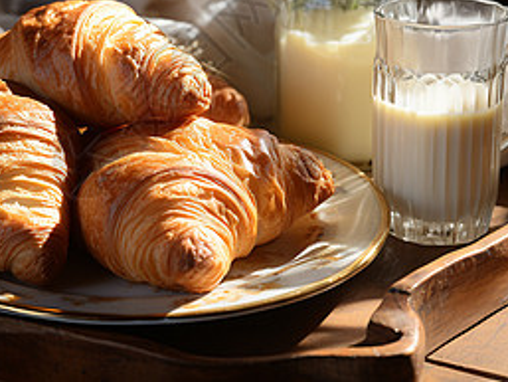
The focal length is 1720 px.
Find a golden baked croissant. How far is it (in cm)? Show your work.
Location: (192, 198)
Opposite edges: (80, 218), (331, 175)
Apparent size = √((331 - 80)² + (218 - 175)²) = 255 px
Physical size ≈ 12.5 cm
Depth = focal length · physical size / apparent size = 1720 · 12.5 / 255 = 84.3 cm
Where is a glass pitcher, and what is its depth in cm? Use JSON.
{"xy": [342, 16], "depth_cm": 99.5}
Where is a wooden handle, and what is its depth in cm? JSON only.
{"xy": [491, 270], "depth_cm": 86.7}
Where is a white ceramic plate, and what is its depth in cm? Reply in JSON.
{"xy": [145, 303], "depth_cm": 81.7}
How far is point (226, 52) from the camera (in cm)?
110.0
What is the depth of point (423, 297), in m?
0.83
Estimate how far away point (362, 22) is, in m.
0.99
